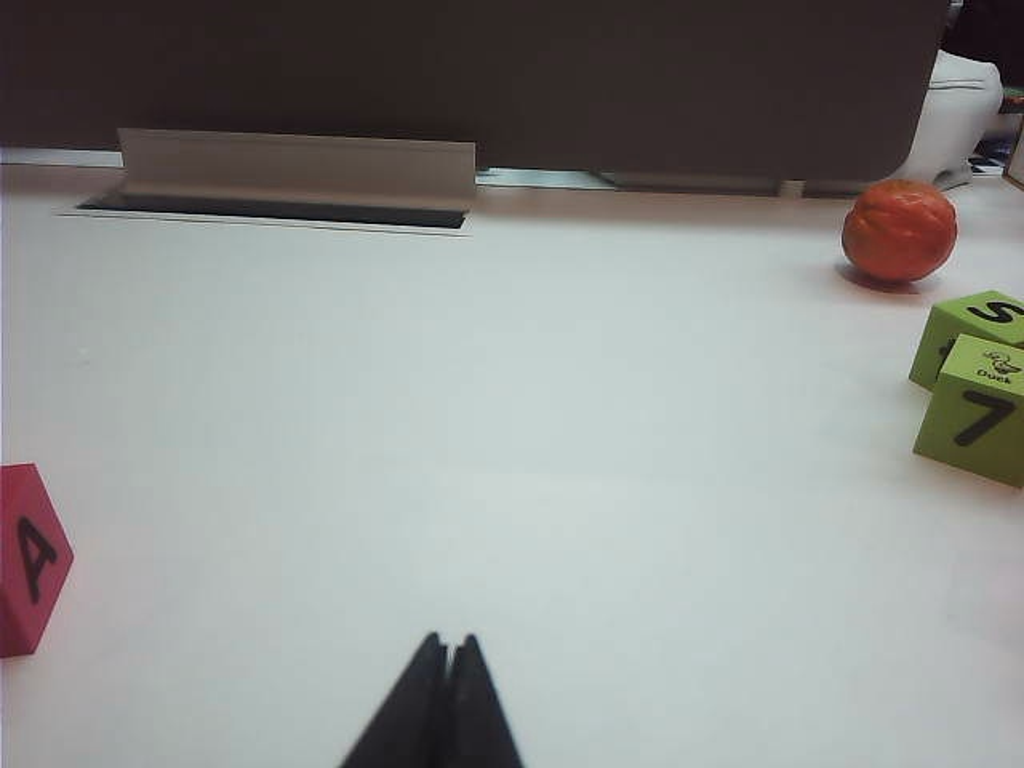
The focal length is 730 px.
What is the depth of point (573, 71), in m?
0.695
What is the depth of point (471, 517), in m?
0.333
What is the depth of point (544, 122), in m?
0.725
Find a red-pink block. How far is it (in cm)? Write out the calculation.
Location: (37, 556)
Opposite edges: (36, 472), (36, 648)
Size in the image = 648 - 472 = 176 px
Real size ≈ 6.5 cm
Distance from the camera = focal length · real size / size in the image = 730 · 6.5 / 176 = 27.0 cm
